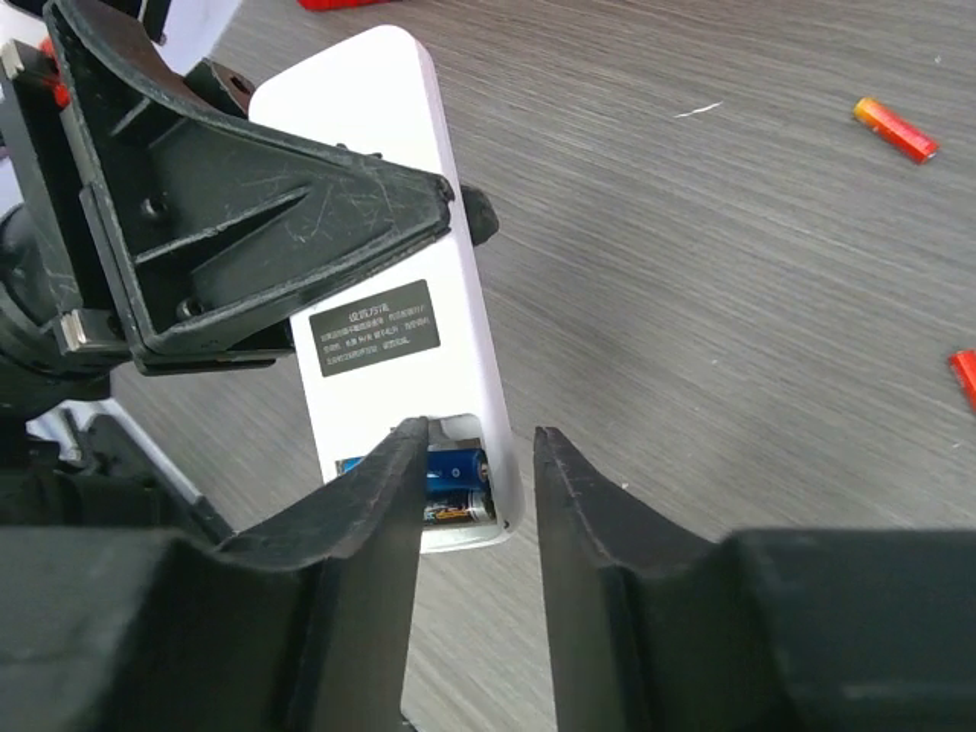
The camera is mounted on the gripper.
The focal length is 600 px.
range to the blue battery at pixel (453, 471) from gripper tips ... 11 mm
